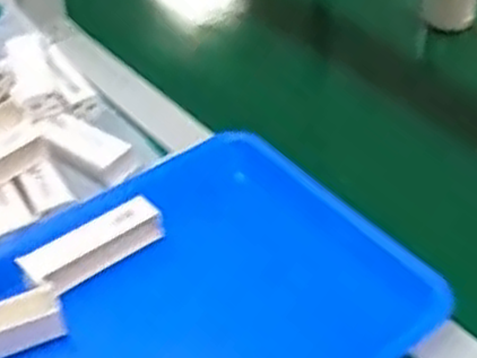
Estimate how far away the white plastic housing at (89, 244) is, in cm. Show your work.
Edges: (29, 281), (160, 213)
Real span ≈ 11.1 cm
Apparent span = √((160 - 29)² + (281 - 213)²) = 148 px
Focal length ≈ 800 px
Distance from the camera = focal length · real span / apparent span = 800 · 11.1 / 148 = 60.0 cm
